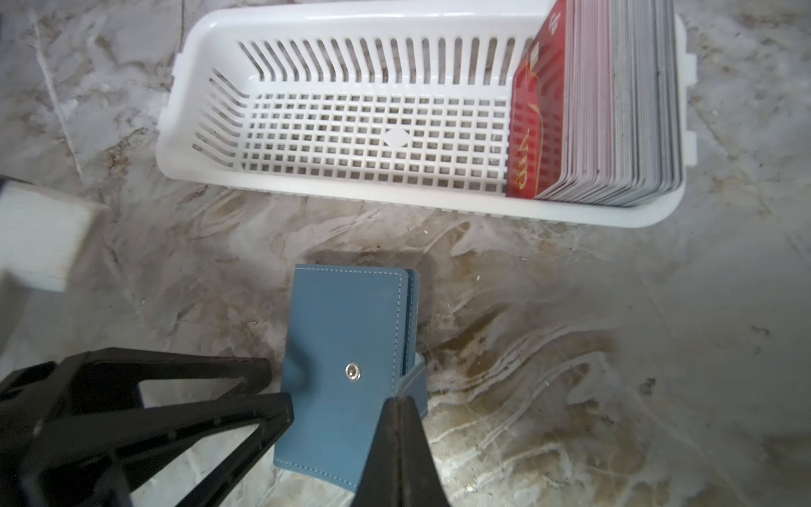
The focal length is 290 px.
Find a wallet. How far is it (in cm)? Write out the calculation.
Location: (353, 361)
Edges: (283, 370), (426, 385)
Size in pixels = sqrt((426 - 283)^2 + (385 - 370)^2) = 144 px
True size ≈ 7.9 cm
Depth = focal length * true size / size in pixels = 290 * 7.9 / 144 = 15.9 cm
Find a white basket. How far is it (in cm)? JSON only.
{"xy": [347, 101], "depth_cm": 19.5}
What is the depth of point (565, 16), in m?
0.122
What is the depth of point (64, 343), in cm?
20.9
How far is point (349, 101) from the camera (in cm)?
19.5
